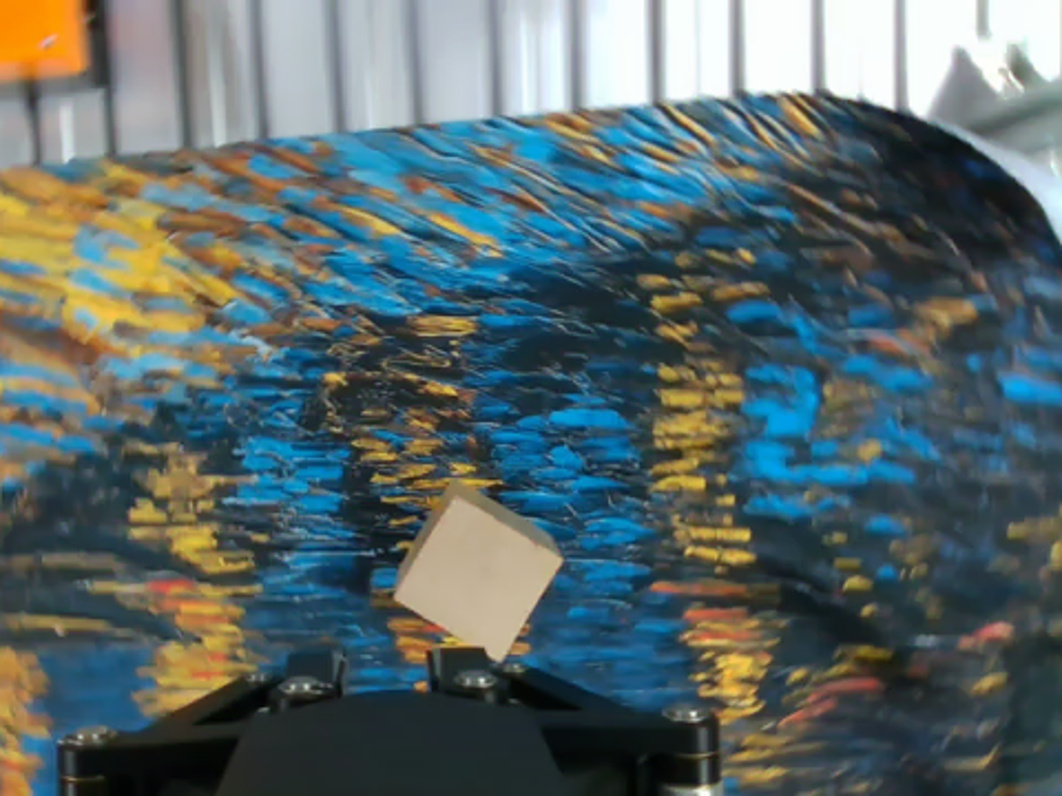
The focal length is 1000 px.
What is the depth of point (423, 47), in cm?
50.5
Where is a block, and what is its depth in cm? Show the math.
Position in the image: (483, 562)
Edge pixels: (418, 535), (534, 604)
Span in the image = √((534 − 418)² + (604 − 535)²) = 135 px
Actual span ≈ 6.2 cm
Depth = focal length × actual span / span in the image = 1000 × 6.2 / 135 = 45.9 cm
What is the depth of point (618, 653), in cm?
51.4
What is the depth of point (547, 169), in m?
0.500
